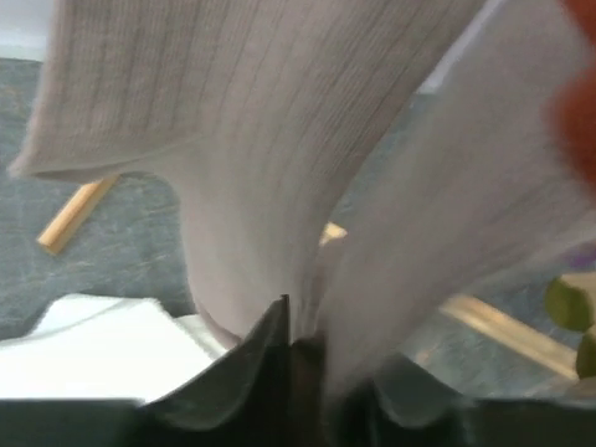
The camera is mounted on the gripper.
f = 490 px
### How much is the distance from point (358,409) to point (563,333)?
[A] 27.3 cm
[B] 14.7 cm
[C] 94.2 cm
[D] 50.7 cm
[D]

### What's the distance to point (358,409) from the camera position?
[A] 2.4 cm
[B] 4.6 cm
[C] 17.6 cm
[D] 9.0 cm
[D]

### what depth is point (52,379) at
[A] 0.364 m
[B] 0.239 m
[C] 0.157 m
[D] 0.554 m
[A]

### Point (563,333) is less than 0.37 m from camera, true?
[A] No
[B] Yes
[A]

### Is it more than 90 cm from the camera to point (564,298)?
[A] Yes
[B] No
[B]

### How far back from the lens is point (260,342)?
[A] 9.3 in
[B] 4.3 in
[B]

